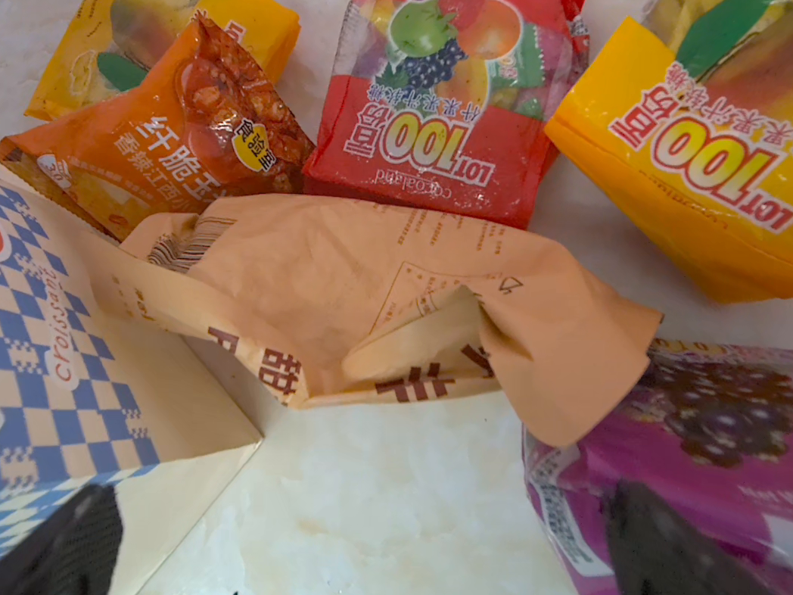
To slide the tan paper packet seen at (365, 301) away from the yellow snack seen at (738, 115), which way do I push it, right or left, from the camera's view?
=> left
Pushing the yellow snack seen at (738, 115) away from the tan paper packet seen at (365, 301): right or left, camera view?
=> right
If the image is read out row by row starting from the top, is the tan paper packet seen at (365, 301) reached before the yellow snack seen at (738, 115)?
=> no
